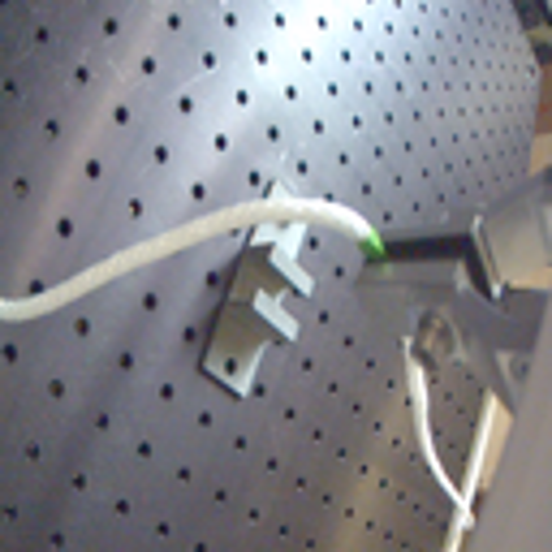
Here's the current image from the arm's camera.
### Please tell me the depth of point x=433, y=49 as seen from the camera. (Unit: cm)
about 35cm

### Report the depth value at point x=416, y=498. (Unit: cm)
about 33cm

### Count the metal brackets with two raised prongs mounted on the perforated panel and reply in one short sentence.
There is one bracket.

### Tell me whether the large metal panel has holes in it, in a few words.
Yes, it has many holes.

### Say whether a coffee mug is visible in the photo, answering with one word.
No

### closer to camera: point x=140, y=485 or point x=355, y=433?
point x=140, y=485

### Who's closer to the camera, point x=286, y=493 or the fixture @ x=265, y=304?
the fixture @ x=265, y=304

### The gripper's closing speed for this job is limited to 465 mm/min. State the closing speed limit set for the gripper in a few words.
465 mm/min

